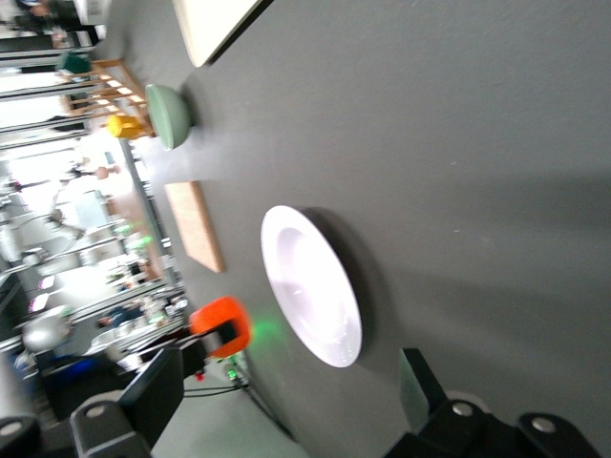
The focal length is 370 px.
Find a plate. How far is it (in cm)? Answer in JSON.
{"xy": [306, 274], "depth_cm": 50.9}
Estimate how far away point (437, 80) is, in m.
0.255
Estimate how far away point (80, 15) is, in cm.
122.3
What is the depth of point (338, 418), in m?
0.606
